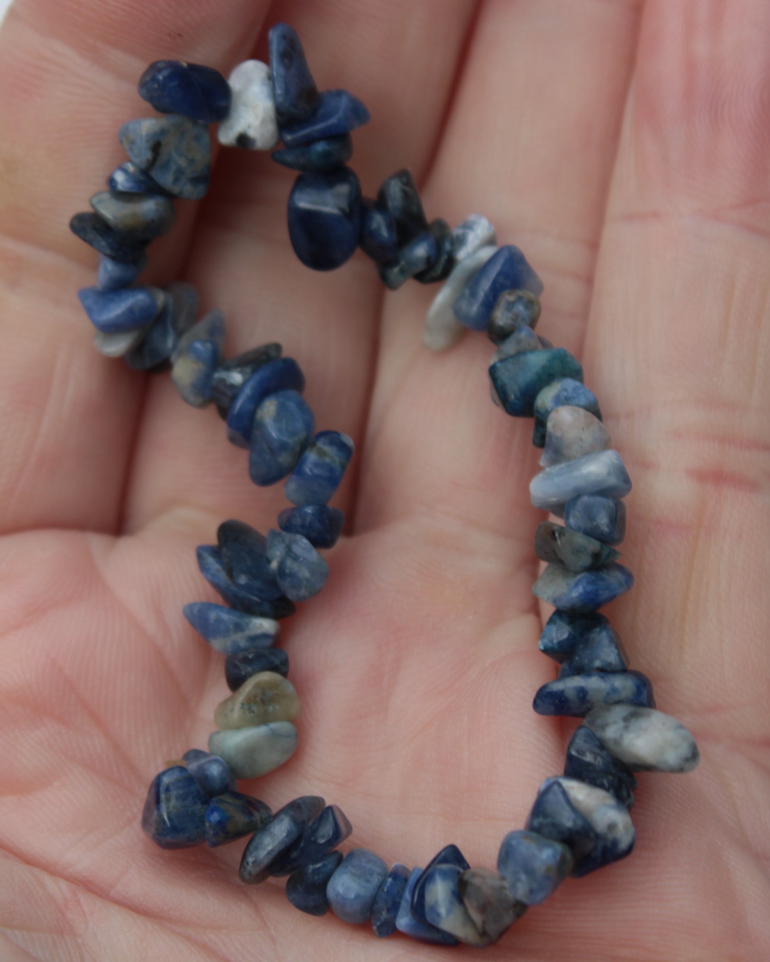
(1) Need depth of the blue gemstone bead at (593,692) from the camera. Use inches.
Solution: About 3.9 inches.
(2) How far away does the chip bead bracelet at (314,475) sit from the point where this was shot? Use inches.
Solution: About 4.4 inches.
(3) Tell me how far it is between the chip bead bracelet at (314,475) and the pale blue bead at (581,480). Use inches.
Solution: About 0.9 inches.
(4) wondering how long the chip bead bracelet at (314,475) is
Use inches.
Solution: About 3.0 inches.
